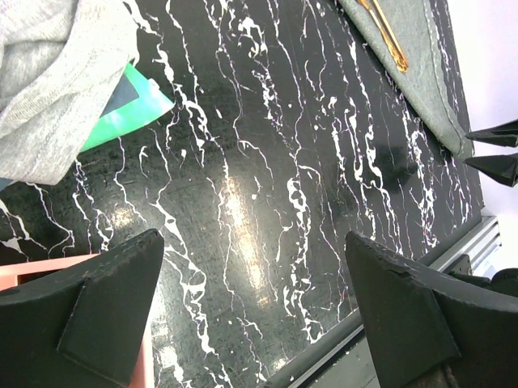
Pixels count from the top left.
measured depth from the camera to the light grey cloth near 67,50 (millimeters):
199
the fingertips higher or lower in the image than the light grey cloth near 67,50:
lower
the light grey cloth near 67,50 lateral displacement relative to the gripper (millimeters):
122 left
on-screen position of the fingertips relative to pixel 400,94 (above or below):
below
